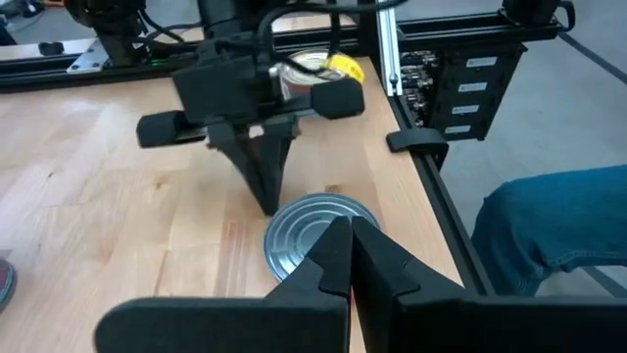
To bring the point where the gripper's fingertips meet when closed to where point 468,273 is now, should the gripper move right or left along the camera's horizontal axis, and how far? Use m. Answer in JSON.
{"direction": "right", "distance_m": 0.104}

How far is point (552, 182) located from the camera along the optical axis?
1.871 ft

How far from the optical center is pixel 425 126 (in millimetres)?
570

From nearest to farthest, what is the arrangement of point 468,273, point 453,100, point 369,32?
point 468,273 < point 369,32 < point 453,100

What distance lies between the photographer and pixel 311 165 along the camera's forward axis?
0.325 m

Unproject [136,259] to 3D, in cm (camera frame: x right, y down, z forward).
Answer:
(-14.9, 6.6, 26.2)

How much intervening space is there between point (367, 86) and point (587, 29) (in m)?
2.727

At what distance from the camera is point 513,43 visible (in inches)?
18.31

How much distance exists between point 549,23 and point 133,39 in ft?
1.987

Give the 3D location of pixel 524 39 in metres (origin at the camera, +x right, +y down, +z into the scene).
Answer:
(0.310, -0.208, 0.466)

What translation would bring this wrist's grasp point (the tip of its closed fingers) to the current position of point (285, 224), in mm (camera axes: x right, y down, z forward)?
(-33, 14, 128)

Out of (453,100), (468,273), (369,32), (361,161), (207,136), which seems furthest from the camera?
(453,100)

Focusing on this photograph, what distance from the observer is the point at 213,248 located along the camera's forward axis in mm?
265

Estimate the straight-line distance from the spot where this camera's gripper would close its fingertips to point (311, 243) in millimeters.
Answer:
121

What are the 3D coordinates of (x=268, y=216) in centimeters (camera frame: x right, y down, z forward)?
(-4.2, 3.3, 28.4)

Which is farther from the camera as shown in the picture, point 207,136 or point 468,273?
point 207,136

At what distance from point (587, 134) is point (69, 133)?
1925 mm

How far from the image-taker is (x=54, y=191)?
0.323 metres

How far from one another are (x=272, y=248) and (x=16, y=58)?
24.59 inches

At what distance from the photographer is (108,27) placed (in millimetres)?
424

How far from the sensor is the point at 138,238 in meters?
0.276

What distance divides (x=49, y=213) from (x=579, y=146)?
1.848 m

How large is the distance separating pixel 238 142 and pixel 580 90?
84.58 inches

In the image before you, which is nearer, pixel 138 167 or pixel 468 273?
pixel 468 273

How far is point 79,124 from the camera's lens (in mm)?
404

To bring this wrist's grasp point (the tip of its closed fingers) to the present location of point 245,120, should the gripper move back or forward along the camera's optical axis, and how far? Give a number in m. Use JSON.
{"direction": "forward", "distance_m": 0.143}

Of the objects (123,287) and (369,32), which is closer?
(123,287)
